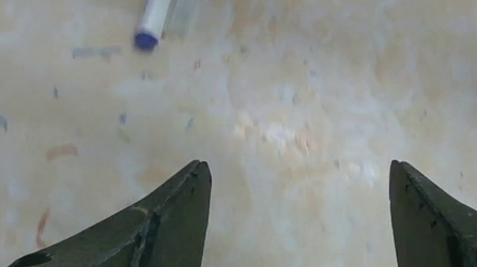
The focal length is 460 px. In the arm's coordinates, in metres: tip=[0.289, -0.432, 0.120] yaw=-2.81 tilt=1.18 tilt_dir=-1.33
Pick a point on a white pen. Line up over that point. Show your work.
White pen: pixel (149, 32)
Going straight down, the gripper lands at: (258, 209)
Gap right in the image ≈ -0.064 m
Gap up in the image ≈ 0.089 m
Image right, in the arm's axes = (cos(yaw), sin(yaw)) = (cos(-2.81), sin(-2.81)) = (-0.946, -0.326)
Image up, in the arm's axes = (-sin(yaw), cos(yaw)) = (0.326, -0.946)
Move = gap right × image right + gap up × image up = -0.064 × (-0.946, -0.326) + 0.089 × (0.326, -0.946) = (0.090, -0.063) m
Target = tip + move = (0.289, -0.432) + (0.090, -0.063) = (0.379, -0.495) m
Distance to move = √(0.090² + (-0.063)²) = 0.110 m
Lined up before the move (within 0.02 m)? 0.110 ≥ 0.02, so no
